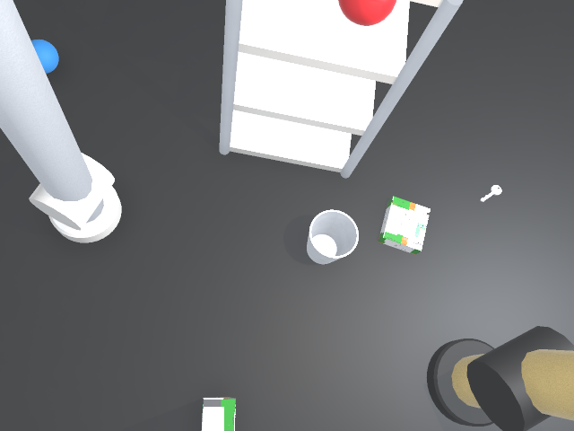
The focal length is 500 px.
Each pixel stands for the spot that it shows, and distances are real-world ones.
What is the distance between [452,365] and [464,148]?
1.356 ft

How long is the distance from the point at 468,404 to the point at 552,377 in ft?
0.756

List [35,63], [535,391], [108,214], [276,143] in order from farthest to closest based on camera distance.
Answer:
[276,143] → [108,214] → [535,391] → [35,63]

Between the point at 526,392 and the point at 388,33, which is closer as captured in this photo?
the point at 526,392

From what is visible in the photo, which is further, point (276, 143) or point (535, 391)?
point (276, 143)

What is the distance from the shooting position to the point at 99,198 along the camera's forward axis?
0.730 m

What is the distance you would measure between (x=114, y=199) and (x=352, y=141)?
433 mm

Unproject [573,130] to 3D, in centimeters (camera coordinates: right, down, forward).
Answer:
(58.1, -17.2, 102.2)

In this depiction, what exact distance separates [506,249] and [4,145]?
886 millimetres

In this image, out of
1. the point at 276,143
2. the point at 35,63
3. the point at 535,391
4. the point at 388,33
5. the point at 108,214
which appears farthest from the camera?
the point at 276,143

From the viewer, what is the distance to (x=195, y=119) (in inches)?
35.63

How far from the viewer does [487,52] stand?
41.61 inches

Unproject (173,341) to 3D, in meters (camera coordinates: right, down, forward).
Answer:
(-0.174, 0.193, 0.775)

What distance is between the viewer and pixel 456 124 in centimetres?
98.5

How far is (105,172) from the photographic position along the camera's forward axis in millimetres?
724

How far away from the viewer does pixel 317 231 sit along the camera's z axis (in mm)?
847

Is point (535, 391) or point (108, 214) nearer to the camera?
point (535, 391)

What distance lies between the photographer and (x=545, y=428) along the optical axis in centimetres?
81.4

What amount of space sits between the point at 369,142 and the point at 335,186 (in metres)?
0.141

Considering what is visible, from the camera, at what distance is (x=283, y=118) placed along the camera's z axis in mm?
769

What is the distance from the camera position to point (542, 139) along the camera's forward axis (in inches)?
39.49

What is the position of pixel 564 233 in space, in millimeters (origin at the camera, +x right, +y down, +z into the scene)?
(517, 33, 940)

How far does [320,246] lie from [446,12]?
0.441m
